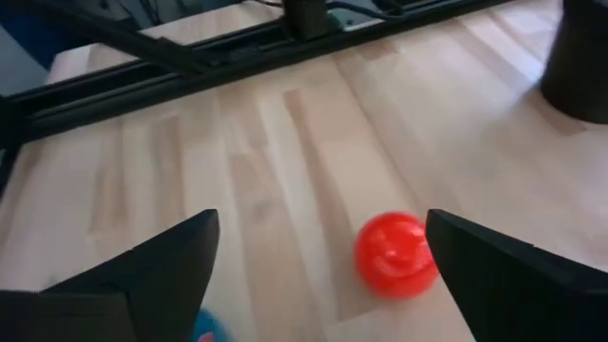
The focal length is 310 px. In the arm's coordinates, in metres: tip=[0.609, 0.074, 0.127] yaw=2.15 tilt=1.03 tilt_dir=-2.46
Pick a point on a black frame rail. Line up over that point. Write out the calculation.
Black frame rail: at (237, 47)
Spot straight below the gripper: (349, 311)
Gap right in the picture ≈ -0.106 m
Gap up in the picture ≈ 0.295 m
Picture right, in the arm's axes = (cos(yaw), sin(yaw)) = (cos(2.15), sin(2.15)) = (-0.547, 0.837)
Picture up, in the arm's axes = (-sin(yaw), cos(yaw)) = (-0.837, -0.547)
Move = gap right · picture right + gap up · picture up = -0.106 · (-0.547, 0.837) + 0.295 · (-0.837, -0.547) = (-0.189, -0.250) m
Goal = tip + move = (0.609, 0.074) + (-0.189, -0.250) = (0.420, -0.176) m
Length of the move = √((-0.189)² + (-0.250)²) = 0.313 m
Lined up to begin with (within 0.02 m)? 0.313 ≥ 0.02, so no
